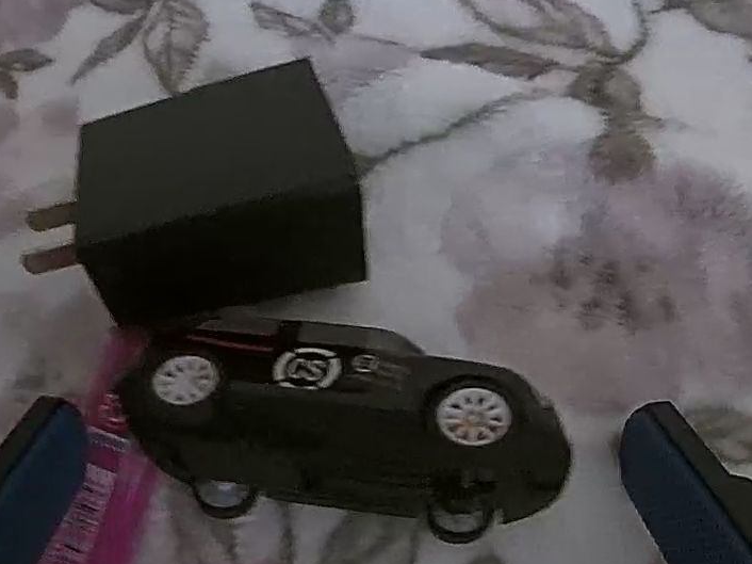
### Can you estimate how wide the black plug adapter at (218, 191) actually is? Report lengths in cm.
My estimate is 5 centimetres.

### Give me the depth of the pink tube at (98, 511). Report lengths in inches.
The pink tube at (98, 511) sits about 4 inches away.

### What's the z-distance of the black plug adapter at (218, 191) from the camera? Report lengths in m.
About 0.11 metres.

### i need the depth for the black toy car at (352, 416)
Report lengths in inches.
I'd say 4 inches.

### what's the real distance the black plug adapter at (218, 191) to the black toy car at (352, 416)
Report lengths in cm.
roughly 4 centimetres

